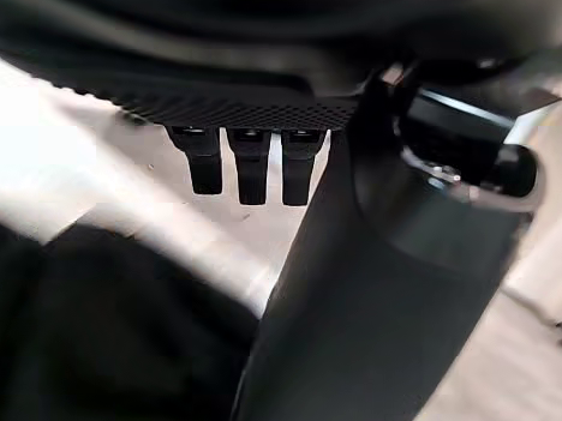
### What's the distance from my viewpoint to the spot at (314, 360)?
8.6 centimeters.

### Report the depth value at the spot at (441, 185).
6.0 centimeters.

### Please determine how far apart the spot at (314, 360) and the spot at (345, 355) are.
0.8 centimeters.

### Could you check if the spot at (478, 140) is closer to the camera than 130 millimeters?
Yes.

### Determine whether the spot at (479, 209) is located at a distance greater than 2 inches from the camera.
Yes.

